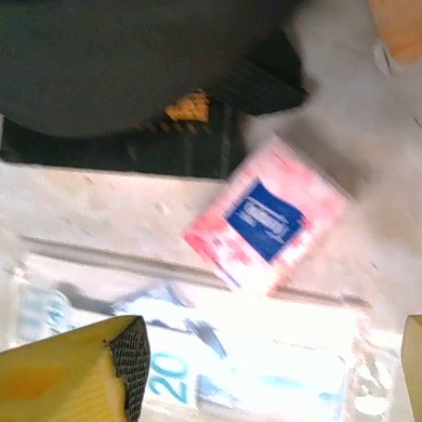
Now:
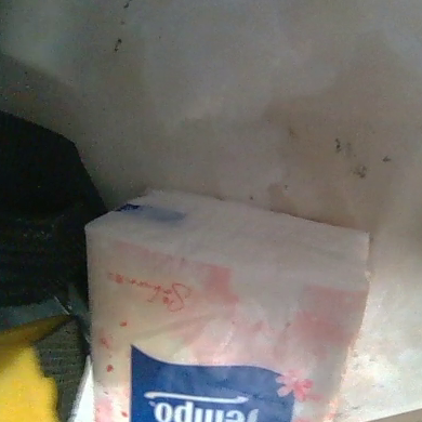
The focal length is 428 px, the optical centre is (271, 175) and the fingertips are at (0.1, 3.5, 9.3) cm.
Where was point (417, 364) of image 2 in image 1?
[338, 273]
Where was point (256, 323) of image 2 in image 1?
[309, 194]
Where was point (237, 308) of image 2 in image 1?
[308, 186]
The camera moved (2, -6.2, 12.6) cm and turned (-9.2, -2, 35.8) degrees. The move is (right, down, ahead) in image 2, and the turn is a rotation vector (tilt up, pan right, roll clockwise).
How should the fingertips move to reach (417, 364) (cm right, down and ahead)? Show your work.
Same point in image 1: (338, 273)
Lens distortion: small
Without the rotation = (338, 273) rotated by (9.2, 2, -35.8) degrees = (375, 146)
Parallax in y = 146 - 364 = -218 px
Pixels from centre = 146 - 175 = -29 px
Depth = (focal length * move down - pixels from centre * move ahead) / parallax = (428 * (-6.2) - (-29) * 12.6) / (-218) = (-2653.6 - (-365.4)) / (-218) = -2288.2 / (-218) = 10.5 cm
Right of the camera = (x - centre x) * depth / focal length = (417 - 271) * 10.5 / 428 = 3.6 cm
Down from the camera = (y - centre y) * depth / focal length = (364 - 175) * 10.5 / 428 = 4.6 cm
Offset = (right, down, depth) - fingertips = (3.6, 4.6, 10.5) - (0.1, 3.5, 9.3) = (3.5, 1.1, 1.2) cm
Between the fingers? maybe
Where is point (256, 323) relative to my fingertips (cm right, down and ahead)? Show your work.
Same point in image 1: (309, 194)
Lens distortion: small
Without the rotation = (309, 194) rotated by (9.2, 2, -35.8) degrees = (307, 99)
Parallax in y = 99 - 323 = -224 px
Pixels from centre = 99 - 175 = -76 px
Depth = (focal length * move down - pixels from centre * move ahead) / parallax = (428 * (-6.2) - (-76) * 12.6) / (-224) = (-2653.6 - (-957.6)) / (-224) = -1696 / (-224) = 7.6 cm
Right of the camera = (x - centre x) * depth / focal length = (256 - 271) * 7.6 / 428 = -0.3 cm
Down from the camera = (y - centre y) * depth / focal length = (323 - 175) * 7.6 / 428 = 2.6 cm
Offset = (right, down, depth) - fingertips = (-0.3, 2.6, 7.6) - (0.1, 3.5, 9.3) = (-0.4, -0.9, -1.7) cm
Between the fingers? maybe
